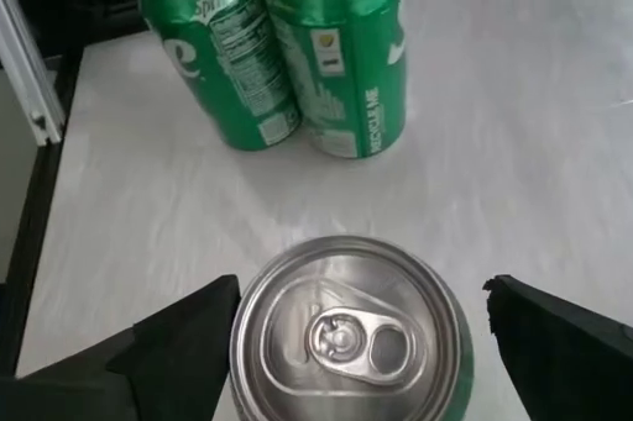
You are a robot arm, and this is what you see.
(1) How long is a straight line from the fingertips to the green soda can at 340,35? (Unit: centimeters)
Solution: 12.1 cm
